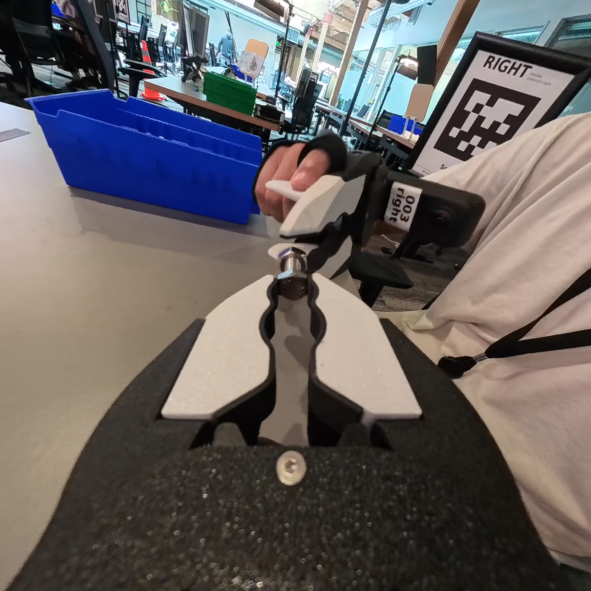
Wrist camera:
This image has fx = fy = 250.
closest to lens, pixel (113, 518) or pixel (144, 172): Pixel (113, 518).
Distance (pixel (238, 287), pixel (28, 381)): 19 centimeters.
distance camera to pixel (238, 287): 31 centimeters.
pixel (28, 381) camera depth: 18 centimeters.
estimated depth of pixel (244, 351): 8 centimeters.
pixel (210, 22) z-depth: 458 centimeters.
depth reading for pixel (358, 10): 471 centimeters.
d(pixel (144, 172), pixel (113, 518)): 43 centimeters.
